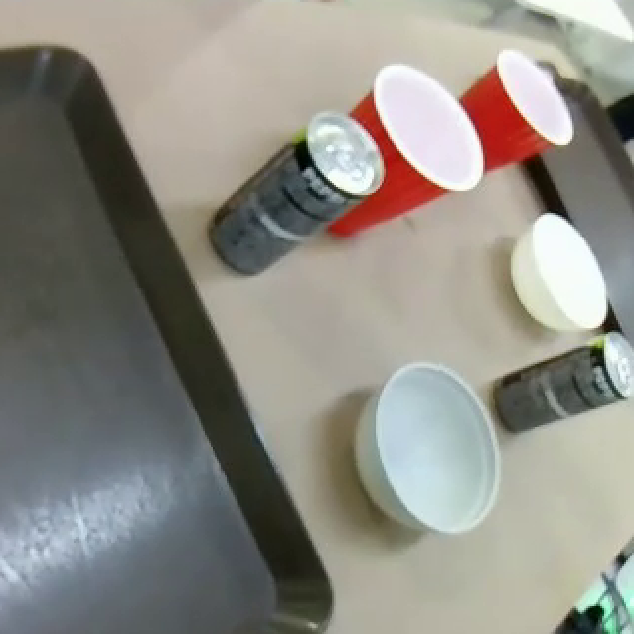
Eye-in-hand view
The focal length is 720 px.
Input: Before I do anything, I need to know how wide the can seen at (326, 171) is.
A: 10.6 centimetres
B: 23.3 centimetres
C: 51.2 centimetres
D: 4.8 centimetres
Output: D
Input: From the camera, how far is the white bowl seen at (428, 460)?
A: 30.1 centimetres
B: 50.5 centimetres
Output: B
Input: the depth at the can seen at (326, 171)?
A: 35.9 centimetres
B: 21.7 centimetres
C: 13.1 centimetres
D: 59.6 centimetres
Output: A
